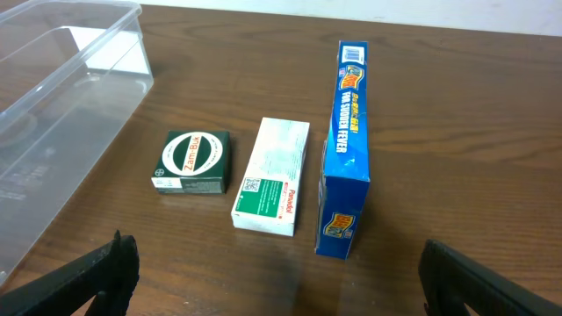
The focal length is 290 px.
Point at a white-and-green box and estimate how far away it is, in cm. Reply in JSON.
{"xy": [273, 175], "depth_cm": 25.0}
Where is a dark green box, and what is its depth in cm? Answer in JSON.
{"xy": [190, 161], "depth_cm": 26.1}
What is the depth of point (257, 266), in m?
0.223
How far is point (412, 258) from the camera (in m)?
0.229
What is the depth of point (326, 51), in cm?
46.0
